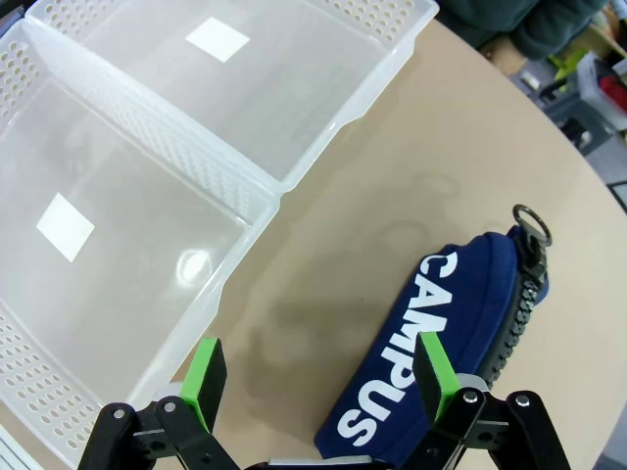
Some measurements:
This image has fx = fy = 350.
| pixel (x=203, y=155) minus pixel (x=216, y=352) depth | 7.0 cm |
| real distance pixel (x=19, y=250) to pixel (x=184, y=128) | 19.1 cm |
| pixel (x=184, y=128) observed depth | 18.6 cm |
| pixel (x=226, y=73) depth (from camera) | 27.1 cm |
